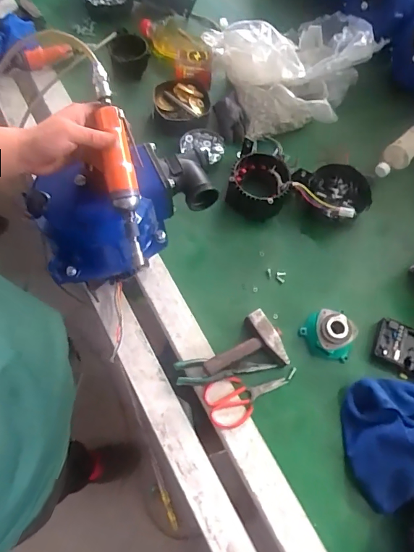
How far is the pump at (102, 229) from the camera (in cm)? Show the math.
Edges: (45, 239), (217, 191)
Physical size across the line of sight ≈ 29.7 cm
Size in the image = sqrt((217 - 45)^2 + (239 - 191)^2) = 179 px
Focal length ≈ 420 px
Distance = focal length * physical size / size in the image = 420 * 29.7 / 179 = 69.7 cm
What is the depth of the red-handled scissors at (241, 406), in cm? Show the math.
Edges: (205, 404), (287, 381)
Physical size across the line of sight ≈ 16.0 cm
Size in the image = sqrt((287 - 205)^2 + (404 - 381)^2) = 85 px
Distance = focal length * physical size / size in the image = 420 * 16.0 / 85 = 79.1 cm
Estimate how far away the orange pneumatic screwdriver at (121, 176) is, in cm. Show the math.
Edges: (94, 59), (137, 269)
Physical size across the line of sight ≈ 30.1 cm
Size in the image = sqrt((137 - 94)^2 + (269 - 59)^2) = 214 px
Distance = focal length * physical size / size in the image = 420 * 30.1 / 214 = 59.1 cm
